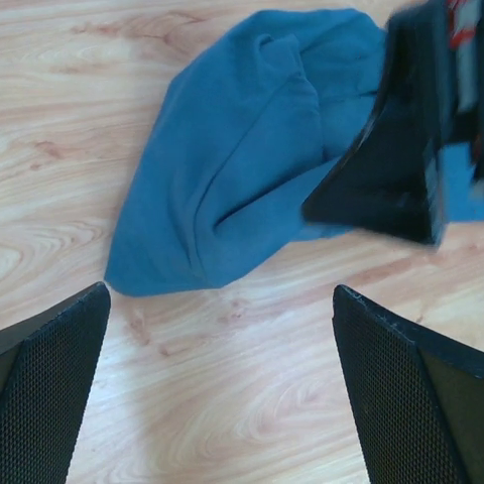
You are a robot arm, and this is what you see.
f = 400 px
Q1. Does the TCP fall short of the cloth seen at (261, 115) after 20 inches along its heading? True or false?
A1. False.

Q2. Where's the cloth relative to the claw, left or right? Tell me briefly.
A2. Right for the cloth.

